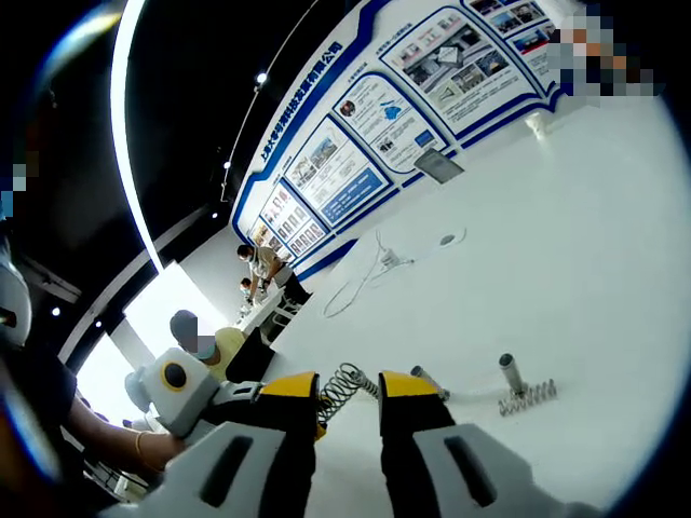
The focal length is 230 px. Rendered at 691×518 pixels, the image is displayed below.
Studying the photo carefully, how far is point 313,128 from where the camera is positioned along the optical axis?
2.27 m

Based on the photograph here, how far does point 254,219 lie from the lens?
158.83 inches

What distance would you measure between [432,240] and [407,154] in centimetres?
182.6

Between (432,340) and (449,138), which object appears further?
(449,138)

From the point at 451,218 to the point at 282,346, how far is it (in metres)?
0.66

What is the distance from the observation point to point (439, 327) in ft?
0.94

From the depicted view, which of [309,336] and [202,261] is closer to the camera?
[309,336]

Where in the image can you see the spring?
[343,384]

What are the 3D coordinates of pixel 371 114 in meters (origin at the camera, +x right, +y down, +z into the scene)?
(0.223, -1.505, 1.876)

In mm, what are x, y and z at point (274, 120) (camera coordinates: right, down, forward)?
(-970, -1908, 2391)

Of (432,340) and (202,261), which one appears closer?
(432,340)

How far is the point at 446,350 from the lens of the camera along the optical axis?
0.24 metres

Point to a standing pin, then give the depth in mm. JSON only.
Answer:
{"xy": [510, 373], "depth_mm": 119}

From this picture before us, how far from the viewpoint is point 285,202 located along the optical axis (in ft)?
10.88

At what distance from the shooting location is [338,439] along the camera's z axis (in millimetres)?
229

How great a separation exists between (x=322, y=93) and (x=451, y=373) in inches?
103.93

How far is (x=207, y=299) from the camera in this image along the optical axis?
4081 millimetres

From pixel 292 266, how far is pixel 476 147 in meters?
3.79

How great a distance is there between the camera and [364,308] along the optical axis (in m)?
0.52
